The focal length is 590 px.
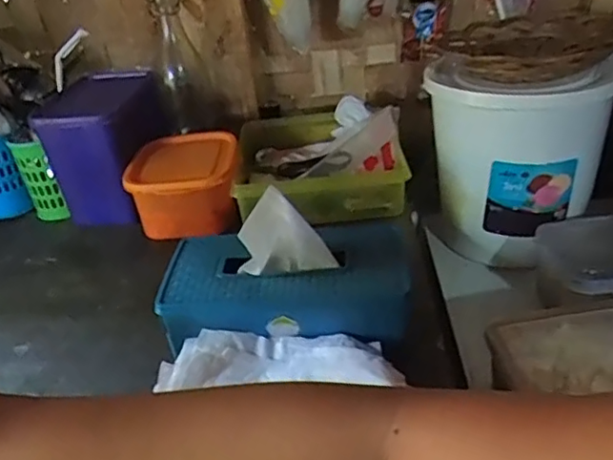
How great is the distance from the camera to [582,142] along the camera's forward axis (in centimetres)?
75.6

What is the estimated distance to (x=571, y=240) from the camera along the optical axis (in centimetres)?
75.1

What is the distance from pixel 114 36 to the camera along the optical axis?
1.00 meters

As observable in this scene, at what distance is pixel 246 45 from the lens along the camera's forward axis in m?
0.95

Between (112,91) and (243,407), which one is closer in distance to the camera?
(243,407)

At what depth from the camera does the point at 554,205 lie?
770mm

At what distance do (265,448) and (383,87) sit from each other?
79.8 cm

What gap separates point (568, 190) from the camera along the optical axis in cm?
75.8

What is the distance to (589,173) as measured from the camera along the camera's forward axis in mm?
757

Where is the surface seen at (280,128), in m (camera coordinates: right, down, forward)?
(-0.043, -0.168, 0.985)

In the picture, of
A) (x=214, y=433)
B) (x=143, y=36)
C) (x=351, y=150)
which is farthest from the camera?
(x=143, y=36)

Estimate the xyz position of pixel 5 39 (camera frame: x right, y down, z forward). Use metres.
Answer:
(-0.510, -0.322, 1.002)

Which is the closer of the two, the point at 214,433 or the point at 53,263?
the point at 214,433

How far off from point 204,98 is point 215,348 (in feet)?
1.64

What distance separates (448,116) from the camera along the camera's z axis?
749 mm

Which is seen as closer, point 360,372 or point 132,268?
point 360,372

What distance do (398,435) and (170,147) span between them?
0.63 metres

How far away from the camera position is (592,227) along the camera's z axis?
0.75 meters

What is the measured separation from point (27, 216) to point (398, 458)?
2.576ft

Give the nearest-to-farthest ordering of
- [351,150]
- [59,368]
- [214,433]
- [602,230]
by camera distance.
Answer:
[214,433] < [59,368] < [602,230] < [351,150]

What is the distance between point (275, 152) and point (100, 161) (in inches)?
11.28

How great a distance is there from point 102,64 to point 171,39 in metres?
0.24

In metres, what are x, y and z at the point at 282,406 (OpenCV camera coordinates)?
(-0.013, 0.096, 0.322)
